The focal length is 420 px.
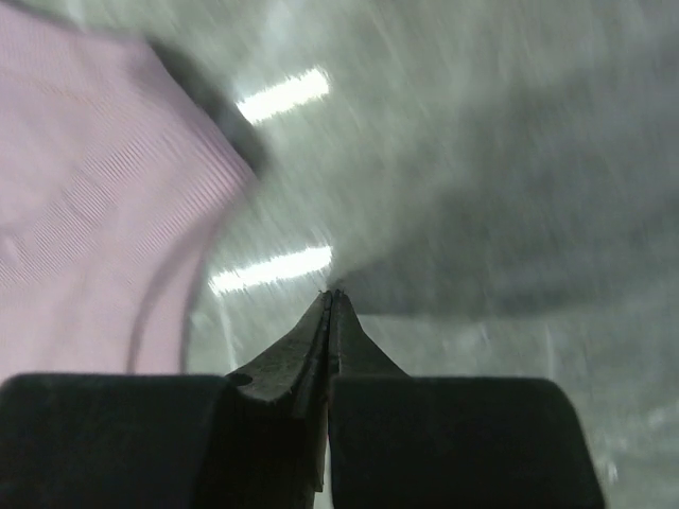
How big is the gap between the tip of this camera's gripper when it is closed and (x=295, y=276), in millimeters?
17

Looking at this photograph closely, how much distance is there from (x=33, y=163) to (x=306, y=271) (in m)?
0.11

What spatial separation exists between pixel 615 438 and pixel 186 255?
0.17 metres

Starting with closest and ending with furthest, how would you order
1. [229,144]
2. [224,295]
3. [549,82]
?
[549,82] < [229,144] < [224,295]

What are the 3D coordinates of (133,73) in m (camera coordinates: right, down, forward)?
(-0.067, -0.056, 0.129)

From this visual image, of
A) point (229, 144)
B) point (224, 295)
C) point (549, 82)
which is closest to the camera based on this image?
point (549, 82)

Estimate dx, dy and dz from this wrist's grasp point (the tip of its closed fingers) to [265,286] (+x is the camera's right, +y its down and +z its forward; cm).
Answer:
(-2.5, -0.6, 0.6)

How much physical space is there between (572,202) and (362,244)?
6.5 cm

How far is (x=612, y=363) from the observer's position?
14.2 centimetres

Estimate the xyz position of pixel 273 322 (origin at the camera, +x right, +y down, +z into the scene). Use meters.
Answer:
(-0.029, 0.027, 0.162)

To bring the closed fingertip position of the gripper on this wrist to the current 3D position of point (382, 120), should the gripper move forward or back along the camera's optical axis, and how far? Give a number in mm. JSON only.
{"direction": "back", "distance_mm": 28}

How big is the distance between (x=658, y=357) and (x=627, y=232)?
4.8cm

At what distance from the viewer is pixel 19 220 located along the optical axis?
0.536 feet

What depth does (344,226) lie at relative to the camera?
0.14 m

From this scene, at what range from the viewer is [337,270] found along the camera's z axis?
0.480ft

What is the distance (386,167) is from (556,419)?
0.10 metres

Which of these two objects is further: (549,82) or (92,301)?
(92,301)

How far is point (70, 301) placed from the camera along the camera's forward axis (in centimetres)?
17.8

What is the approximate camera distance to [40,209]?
6.27 inches

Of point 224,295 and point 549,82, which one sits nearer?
point 549,82

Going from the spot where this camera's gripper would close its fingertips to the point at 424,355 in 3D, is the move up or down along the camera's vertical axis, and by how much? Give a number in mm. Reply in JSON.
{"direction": "down", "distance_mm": 20}

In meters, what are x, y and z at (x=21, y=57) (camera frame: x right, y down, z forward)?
(-0.106, -0.063, 0.134)

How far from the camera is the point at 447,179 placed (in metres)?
0.13

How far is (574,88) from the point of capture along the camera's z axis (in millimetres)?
109

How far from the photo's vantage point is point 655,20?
0.328 feet

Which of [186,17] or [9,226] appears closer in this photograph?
[186,17]

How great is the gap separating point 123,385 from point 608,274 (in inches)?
5.41
